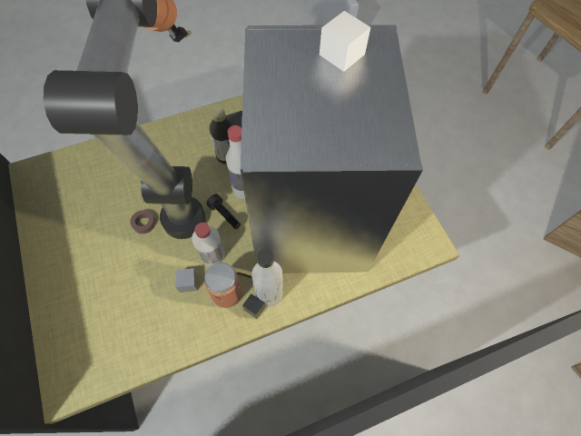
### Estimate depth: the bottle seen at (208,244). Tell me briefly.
I'd estimate 894 millimeters.

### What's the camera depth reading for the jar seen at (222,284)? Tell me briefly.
846 millimeters from the camera.

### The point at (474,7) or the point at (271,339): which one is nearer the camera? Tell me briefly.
The point at (271,339) is closest.

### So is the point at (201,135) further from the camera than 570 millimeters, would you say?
yes

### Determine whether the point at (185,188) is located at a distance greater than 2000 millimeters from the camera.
no

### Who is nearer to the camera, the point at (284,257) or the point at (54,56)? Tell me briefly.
It's the point at (284,257).

